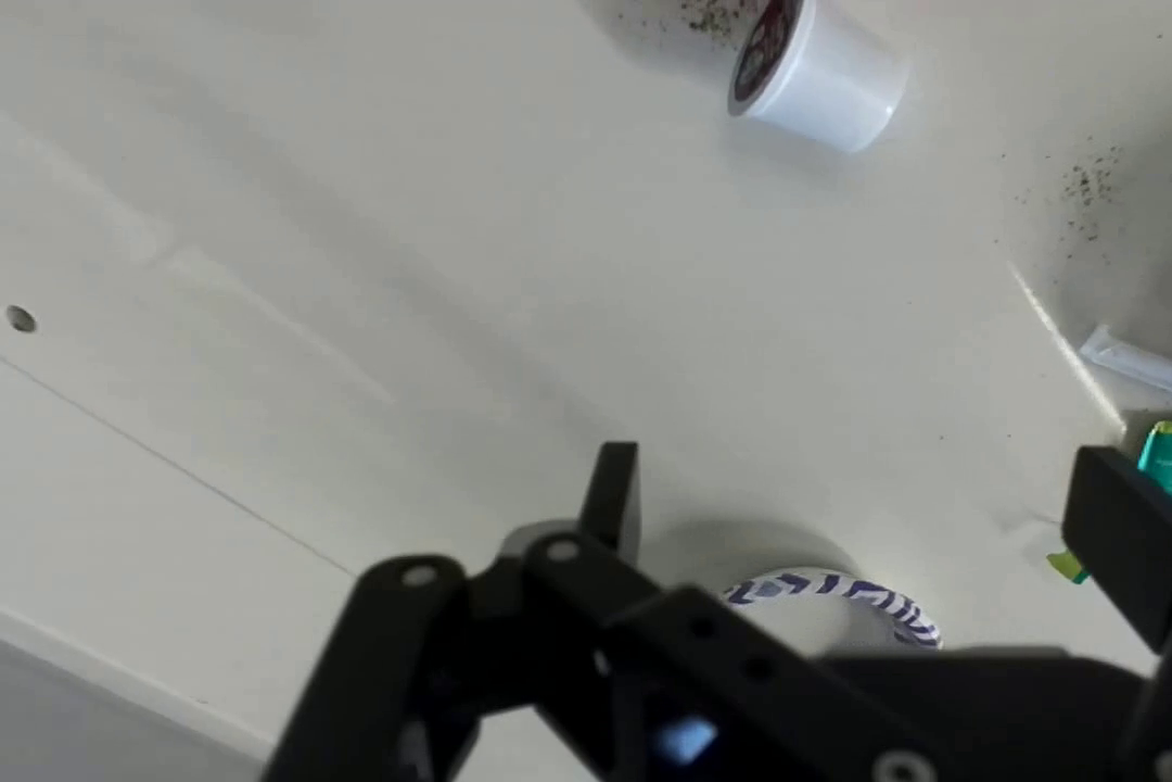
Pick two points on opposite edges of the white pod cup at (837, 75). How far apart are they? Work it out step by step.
Physical size ≈ 5.7 cm
Edges: (746, 45), (900, 96)
Size in the image = √((900 - 746)² + (96 - 45)²) = 162 px
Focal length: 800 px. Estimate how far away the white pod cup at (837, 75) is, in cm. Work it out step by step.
Depth = focal length × physical size / size in the image = 800 × 5.7 / 162 = 28.1 cm
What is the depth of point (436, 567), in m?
0.111
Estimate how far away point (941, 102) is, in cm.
29.9
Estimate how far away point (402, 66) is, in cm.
29.9
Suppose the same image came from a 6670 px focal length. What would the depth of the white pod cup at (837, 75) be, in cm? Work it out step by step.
Depth = focal length × physical size / size in the image = 6670 × 5.7 / 162 = 234.7 cm
